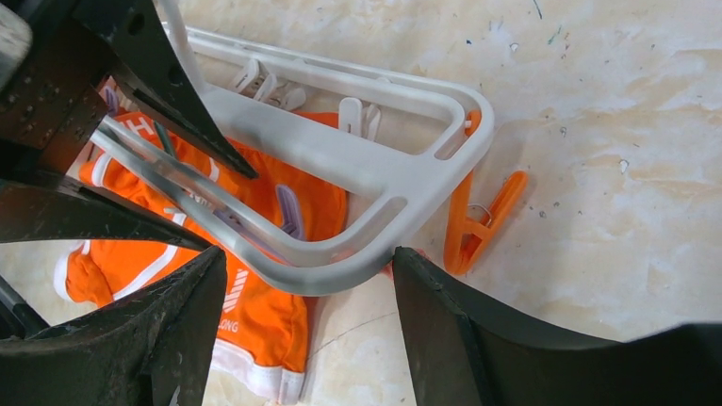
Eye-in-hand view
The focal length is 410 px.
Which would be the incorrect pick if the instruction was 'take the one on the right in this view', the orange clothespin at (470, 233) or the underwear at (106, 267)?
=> the underwear
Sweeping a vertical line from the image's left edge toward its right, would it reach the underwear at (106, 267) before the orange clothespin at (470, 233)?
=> yes
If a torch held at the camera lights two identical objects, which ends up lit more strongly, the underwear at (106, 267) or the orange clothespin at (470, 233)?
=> the orange clothespin
